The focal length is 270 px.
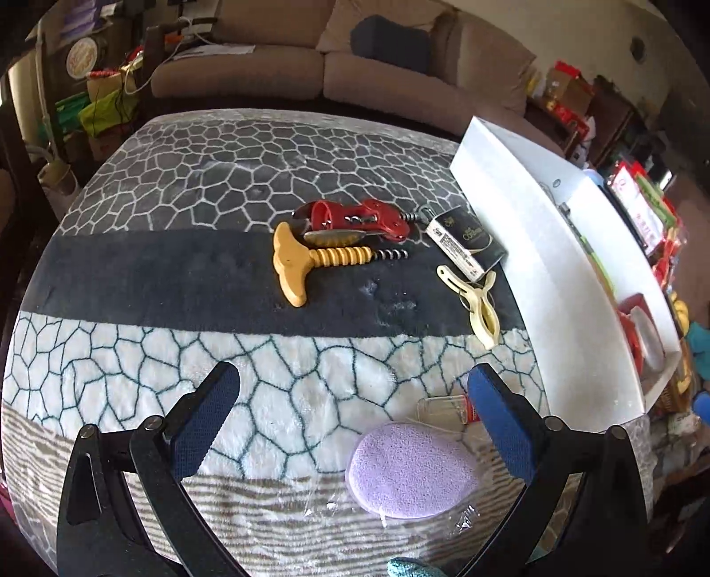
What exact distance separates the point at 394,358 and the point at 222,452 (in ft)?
0.425

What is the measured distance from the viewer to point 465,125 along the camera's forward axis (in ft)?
2.740

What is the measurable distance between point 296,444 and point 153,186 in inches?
11.06

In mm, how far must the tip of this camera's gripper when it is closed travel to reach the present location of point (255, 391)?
69

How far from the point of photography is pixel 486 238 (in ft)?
0.830

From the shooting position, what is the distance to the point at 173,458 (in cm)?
5.5

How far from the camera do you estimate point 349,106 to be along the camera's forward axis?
0.757 meters

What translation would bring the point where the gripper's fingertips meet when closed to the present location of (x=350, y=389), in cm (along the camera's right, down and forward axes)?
(-0.2, 3.1, 3.6)

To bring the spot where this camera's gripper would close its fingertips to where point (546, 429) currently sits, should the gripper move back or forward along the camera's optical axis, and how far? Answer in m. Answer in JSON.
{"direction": "back", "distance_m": 0.071}

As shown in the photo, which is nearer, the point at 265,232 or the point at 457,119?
the point at 265,232

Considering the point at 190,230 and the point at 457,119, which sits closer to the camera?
the point at 190,230

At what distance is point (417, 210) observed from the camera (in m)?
0.289

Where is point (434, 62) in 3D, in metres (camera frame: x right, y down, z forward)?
(0.416, -1.142, 1.005)

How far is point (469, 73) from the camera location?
100.6 centimetres

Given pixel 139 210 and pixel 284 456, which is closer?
pixel 284 456

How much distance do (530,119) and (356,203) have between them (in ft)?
5.346

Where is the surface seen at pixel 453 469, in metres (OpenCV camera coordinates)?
(0.061, 0.110, 0.130)

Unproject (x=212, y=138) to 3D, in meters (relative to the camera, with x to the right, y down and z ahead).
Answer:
(-0.186, -0.194, 0.289)

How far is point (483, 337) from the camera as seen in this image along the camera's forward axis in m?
0.209

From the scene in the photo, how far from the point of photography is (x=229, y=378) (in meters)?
0.097

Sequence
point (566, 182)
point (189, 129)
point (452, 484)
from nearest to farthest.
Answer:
point (452, 484) < point (189, 129) < point (566, 182)

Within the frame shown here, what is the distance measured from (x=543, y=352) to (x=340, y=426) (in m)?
0.197

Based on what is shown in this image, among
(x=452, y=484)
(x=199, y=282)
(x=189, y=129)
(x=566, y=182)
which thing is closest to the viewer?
(x=452, y=484)

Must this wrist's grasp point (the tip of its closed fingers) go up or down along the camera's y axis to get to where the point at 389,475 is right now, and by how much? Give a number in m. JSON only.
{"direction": "down", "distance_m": 0.072}

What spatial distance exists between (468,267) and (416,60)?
3.834 feet

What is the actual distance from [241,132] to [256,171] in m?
0.105

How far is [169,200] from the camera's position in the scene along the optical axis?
0.216 meters
